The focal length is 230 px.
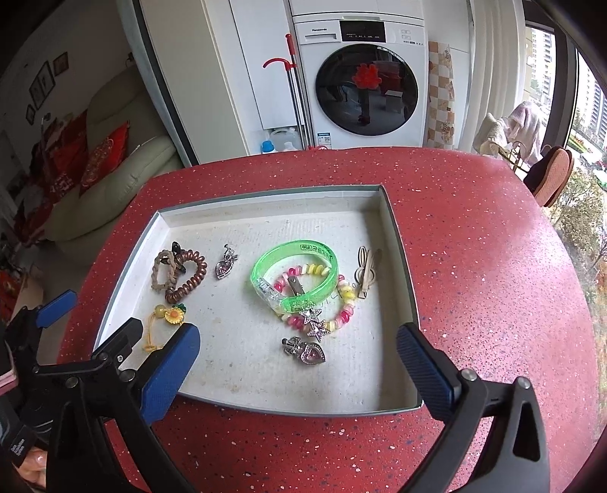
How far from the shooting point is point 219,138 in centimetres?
87.9

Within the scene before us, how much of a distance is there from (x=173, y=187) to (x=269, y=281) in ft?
1.040

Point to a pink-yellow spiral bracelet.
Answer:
(341, 307)

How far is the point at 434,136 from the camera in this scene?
1.009 m

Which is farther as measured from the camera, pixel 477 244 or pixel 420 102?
pixel 420 102

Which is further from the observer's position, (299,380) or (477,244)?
(477,244)

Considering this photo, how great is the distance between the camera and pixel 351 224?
24.8cm

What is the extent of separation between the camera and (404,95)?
83.2 cm

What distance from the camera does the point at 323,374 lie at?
0.161 meters

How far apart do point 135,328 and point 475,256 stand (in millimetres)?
322

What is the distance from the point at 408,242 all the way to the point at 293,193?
135mm

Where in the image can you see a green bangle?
(294, 273)

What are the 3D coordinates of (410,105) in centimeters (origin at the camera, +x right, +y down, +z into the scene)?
(55.9, -75.6, 87.1)

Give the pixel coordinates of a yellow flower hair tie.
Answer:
(166,314)

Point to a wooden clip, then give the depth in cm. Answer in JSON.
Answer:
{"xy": [366, 274], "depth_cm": 20.1}

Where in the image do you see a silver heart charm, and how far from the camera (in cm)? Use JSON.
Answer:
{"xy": [307, 352], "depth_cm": 16.8}

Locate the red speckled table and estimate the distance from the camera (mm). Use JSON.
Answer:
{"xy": [474, 265], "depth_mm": 192}

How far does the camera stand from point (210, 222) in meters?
0.291

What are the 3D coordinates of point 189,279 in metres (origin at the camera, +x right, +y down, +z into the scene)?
(-0.119, 0.023, 0.238)

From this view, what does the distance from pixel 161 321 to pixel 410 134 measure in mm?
1315

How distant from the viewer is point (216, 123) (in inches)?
32.29

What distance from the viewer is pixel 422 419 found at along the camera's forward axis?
0.125 metres

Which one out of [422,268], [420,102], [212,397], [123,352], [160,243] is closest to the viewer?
[123,352]
